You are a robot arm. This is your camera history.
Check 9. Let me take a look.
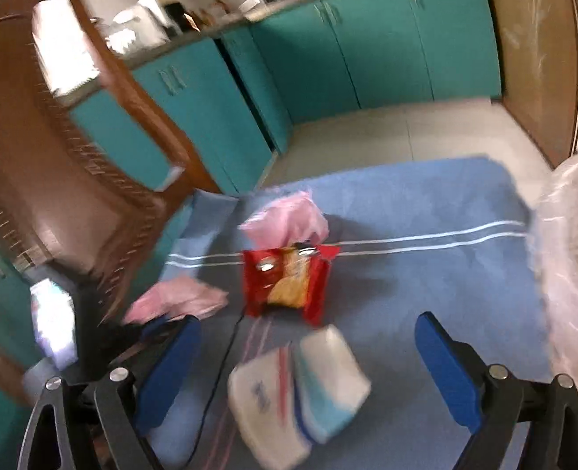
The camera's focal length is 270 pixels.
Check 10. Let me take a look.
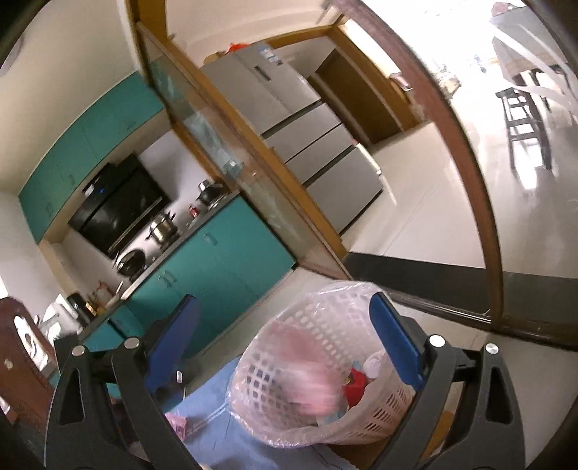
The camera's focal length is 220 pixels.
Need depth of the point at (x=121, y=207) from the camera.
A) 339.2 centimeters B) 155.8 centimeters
B
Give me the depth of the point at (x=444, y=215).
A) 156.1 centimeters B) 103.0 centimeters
B
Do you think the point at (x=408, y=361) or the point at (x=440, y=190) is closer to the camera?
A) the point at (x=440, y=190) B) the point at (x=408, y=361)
B
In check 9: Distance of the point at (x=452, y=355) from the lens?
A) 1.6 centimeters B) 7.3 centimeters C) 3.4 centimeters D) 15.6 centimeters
B
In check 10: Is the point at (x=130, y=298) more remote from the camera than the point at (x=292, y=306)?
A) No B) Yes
B
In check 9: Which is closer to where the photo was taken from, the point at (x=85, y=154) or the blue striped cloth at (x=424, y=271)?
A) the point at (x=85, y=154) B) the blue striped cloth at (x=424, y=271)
B
